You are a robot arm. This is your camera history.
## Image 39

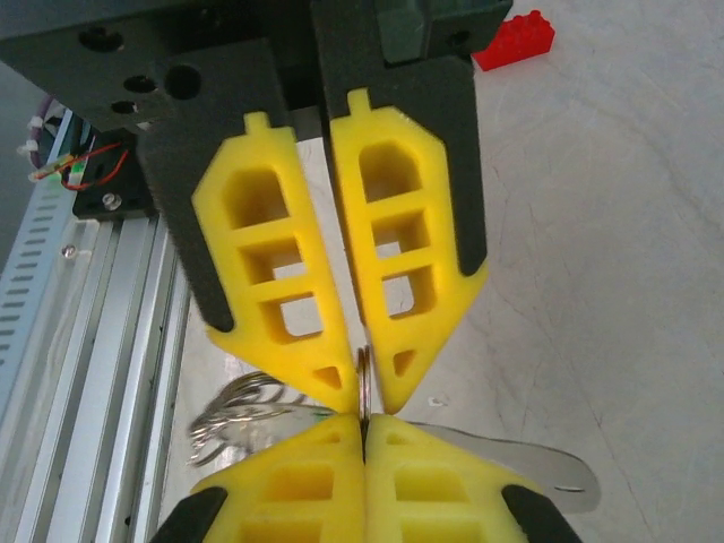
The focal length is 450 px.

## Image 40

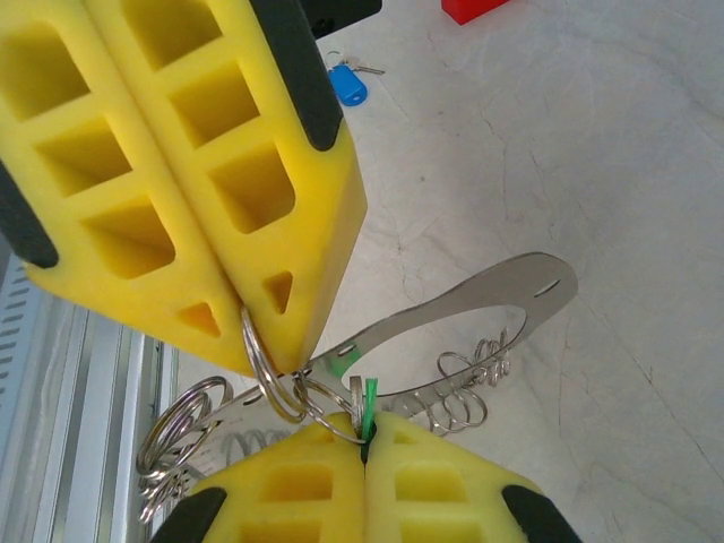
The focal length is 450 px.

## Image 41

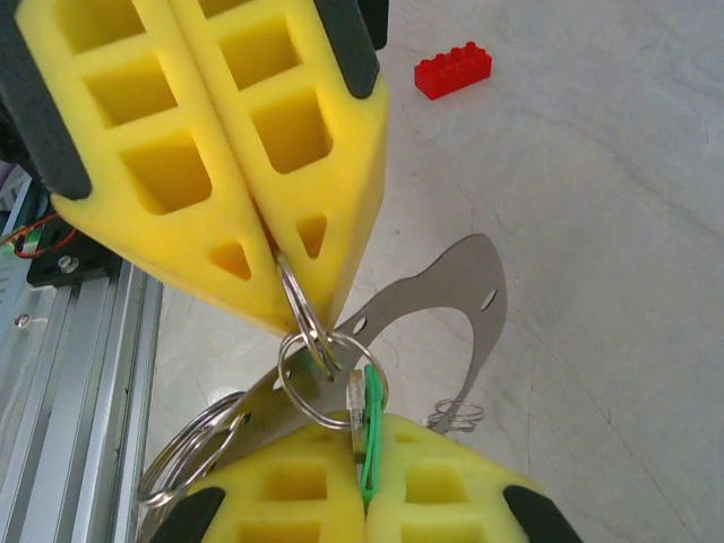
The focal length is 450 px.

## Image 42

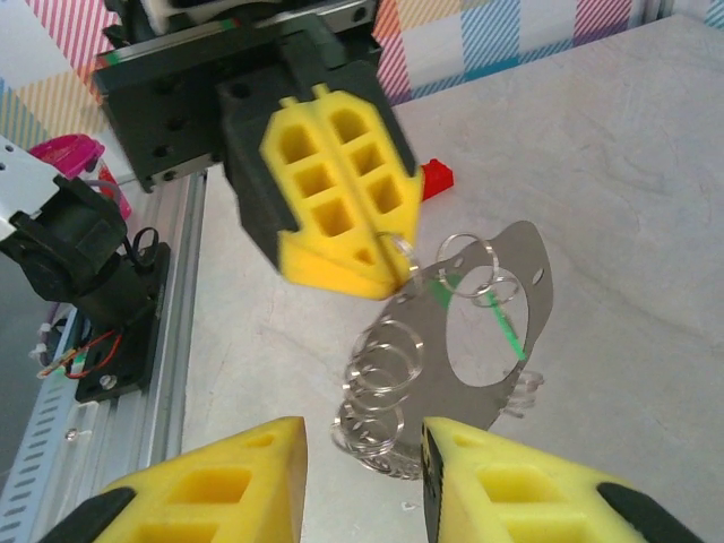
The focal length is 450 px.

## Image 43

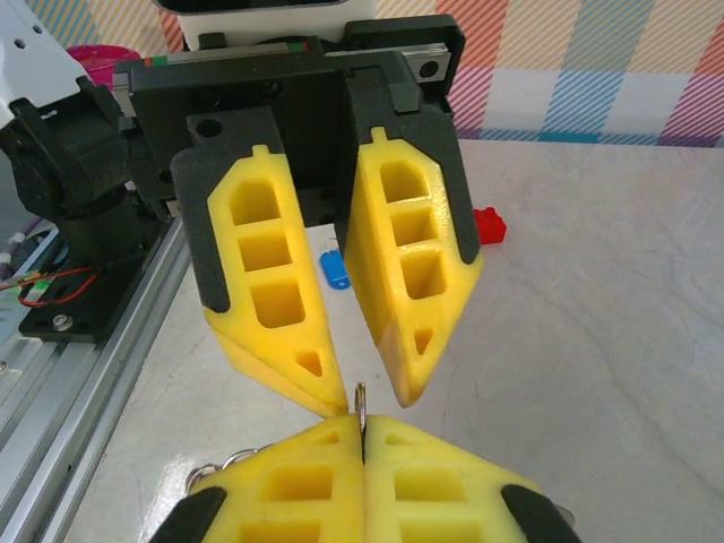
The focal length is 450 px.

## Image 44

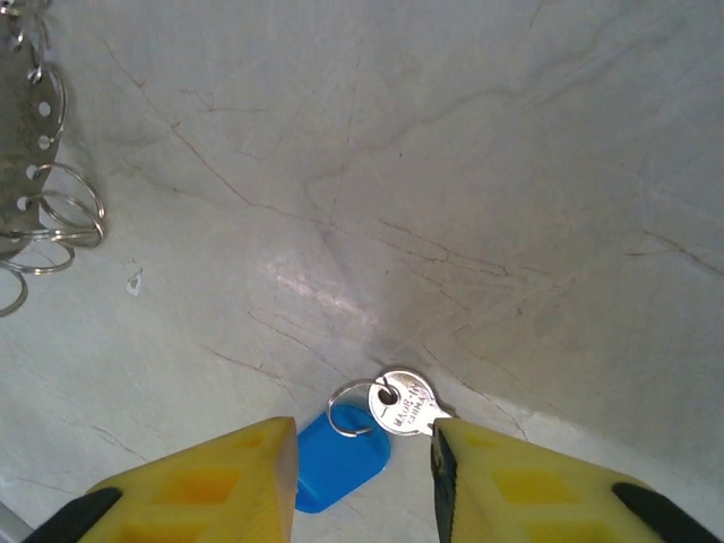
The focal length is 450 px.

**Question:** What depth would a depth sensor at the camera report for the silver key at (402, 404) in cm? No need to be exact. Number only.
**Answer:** 11

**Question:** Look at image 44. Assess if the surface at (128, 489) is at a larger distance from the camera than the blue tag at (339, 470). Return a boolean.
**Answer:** False

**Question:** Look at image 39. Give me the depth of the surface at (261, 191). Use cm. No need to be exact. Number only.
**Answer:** 8

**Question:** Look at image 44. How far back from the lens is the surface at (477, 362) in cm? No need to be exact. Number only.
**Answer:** 10

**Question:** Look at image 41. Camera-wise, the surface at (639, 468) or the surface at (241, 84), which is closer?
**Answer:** surface at (241, 84)

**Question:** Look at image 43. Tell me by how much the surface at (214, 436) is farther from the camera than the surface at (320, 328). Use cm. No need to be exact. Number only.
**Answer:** 19

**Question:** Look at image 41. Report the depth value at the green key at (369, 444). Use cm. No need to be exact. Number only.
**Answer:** 7

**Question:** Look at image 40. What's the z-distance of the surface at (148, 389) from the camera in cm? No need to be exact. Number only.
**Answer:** 27

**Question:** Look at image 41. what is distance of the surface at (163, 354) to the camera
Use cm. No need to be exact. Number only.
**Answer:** 29

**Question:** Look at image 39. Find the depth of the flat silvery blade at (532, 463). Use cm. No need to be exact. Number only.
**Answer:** 24

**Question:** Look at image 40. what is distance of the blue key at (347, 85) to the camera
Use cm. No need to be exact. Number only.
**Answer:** 35

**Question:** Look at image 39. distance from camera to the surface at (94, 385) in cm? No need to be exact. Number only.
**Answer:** 29

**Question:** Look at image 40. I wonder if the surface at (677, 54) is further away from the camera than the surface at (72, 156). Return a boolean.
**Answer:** True

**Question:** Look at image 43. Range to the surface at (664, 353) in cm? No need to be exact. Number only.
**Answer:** 34

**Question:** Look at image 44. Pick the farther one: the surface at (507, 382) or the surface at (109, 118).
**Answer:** surface at (109, 118)

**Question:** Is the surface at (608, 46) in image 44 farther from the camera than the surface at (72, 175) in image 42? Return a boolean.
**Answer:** False

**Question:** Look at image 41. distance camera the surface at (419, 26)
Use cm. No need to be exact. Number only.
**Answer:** 48

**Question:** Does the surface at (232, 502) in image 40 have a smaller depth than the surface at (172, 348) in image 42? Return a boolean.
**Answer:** True

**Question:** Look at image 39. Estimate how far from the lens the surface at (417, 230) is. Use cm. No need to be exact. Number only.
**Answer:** 9

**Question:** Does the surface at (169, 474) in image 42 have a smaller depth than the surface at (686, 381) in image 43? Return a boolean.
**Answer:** True

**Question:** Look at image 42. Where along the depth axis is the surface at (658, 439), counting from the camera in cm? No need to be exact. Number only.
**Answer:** 27

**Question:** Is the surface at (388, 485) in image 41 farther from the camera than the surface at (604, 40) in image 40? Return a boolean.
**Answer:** False

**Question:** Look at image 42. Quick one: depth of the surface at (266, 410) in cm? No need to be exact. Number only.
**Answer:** 35

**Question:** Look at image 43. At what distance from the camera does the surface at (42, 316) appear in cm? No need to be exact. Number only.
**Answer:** 35

